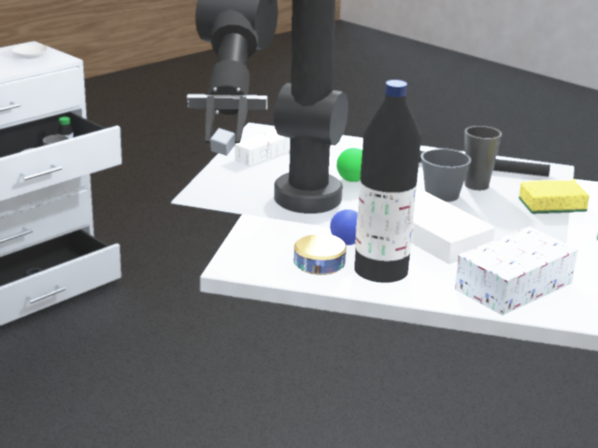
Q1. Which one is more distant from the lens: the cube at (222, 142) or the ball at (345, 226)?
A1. the ball

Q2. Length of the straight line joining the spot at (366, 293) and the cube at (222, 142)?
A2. about 33 centimetres

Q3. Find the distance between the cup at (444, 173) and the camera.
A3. about 179 centimetres

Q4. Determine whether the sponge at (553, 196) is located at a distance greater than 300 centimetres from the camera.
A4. no

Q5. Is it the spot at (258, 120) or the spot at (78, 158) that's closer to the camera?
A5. the spot at (78, 158)

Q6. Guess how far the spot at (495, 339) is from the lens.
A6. about 295 centimetres

